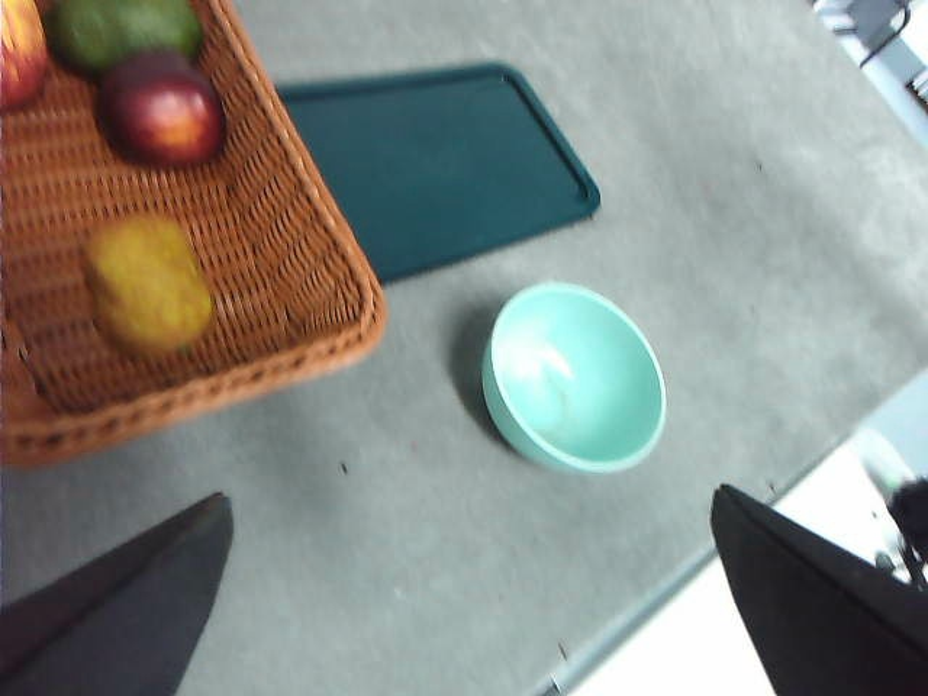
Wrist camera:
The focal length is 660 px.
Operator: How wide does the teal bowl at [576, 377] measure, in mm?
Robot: 120mm
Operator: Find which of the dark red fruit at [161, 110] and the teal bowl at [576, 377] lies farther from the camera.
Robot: the teal bowl
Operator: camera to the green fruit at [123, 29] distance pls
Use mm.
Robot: 365mm
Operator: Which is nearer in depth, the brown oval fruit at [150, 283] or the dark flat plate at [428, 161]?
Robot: the brown oval fruit
